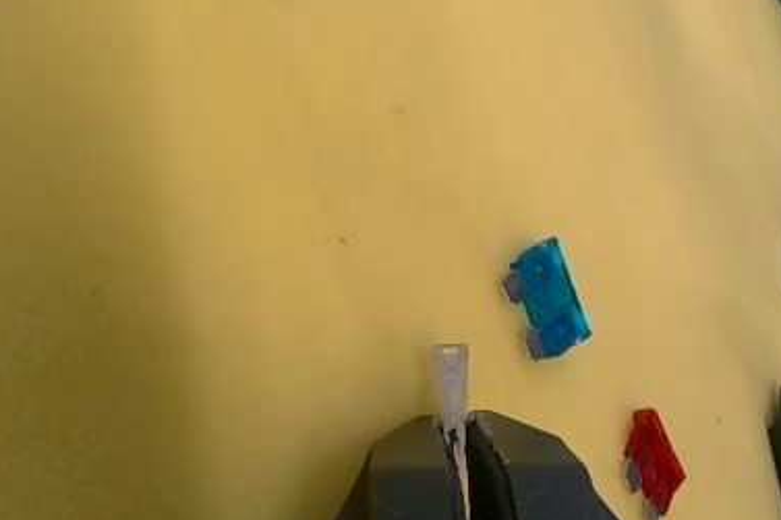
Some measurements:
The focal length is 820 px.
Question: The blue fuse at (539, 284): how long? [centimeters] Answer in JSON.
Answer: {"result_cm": 1.8}

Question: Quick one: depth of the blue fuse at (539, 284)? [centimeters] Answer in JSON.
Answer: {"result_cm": 13.5}

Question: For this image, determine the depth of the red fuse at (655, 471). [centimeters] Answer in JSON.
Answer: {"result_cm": 16.0}

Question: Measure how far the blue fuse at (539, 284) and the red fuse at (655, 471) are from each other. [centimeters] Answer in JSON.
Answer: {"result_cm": 5.1}

